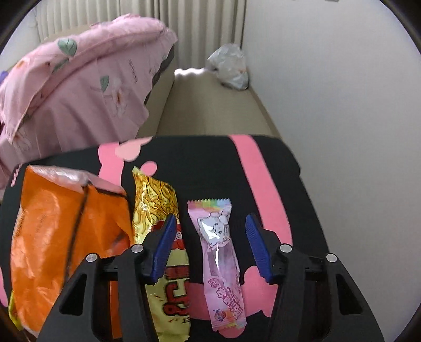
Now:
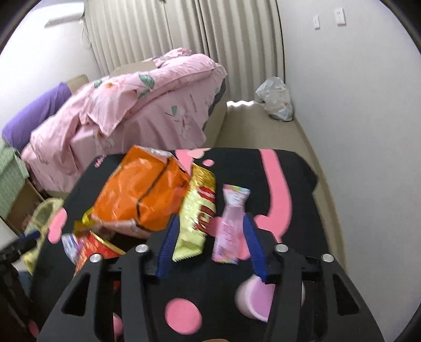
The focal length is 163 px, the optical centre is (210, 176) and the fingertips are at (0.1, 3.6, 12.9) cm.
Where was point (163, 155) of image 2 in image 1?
[74, 180]
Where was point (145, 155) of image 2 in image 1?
[47, 184]
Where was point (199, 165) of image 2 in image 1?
[143, 174]
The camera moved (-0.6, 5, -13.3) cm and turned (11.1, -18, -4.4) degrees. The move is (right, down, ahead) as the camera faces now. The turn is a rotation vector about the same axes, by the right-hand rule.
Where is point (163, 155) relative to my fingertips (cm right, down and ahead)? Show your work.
Match in image 1: (74, 180)
Lens distortion: large, but it has little effect on this depth
Corrected for the turn = (74, 180) rotated by (-11.1, 18, 4.4) degrees = (142, 202)
Shift in y = 202 - 155 = 47 px
Pixels from centre = 202 - 176 = 26 px
Depth = (focal length * move down - pixels from centre * move ahead) / shift = (163 * 5 - 26 * (-13.3)) / 47 = (815 - (-345.8)) / 47 = 1160.8 / 47 = 24.7 cm
Right of the camera: about -7.4 cm
Down from the camera: about -3.4 cm
From the fingertips = (right, down, depth) - fingertips = (-7.4, -3.4, 24.7) - (0.1, 3.6, 12.9) = (-7.5, -7.0, 11.8) cm
Between the fingers? no
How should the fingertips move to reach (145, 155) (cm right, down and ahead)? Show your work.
Match in image 1: (47, 184)
Lens distortion: large, but it has little effect on this depth
Corrected for the turn = (47, 184) rotated by (-11.1, 18, 4.4) degrees = (124, 203)
Shift in y = 203 - 155 = 48 px
Pixels from centre = 203 - 176 = 27 px
Depth = (focal length * move down - pixels from centre * move ahead) / shift = (163 * 5 - 27 * (-13.3)) / 48 = (815 - (-359.1)) / 48 = 1174.1 / 48 = 24.5 cm
Right of the camera: about -10.4 cm
Down from the camera: about -3.4 cm
From the fingertips = (right, down, depth) - fingertips = (-10.4, -3.4, 24.5) - (0.1, 3.6, 12.9) = (-10.5, -7.0, 11.6) cm
Between the fingers? no
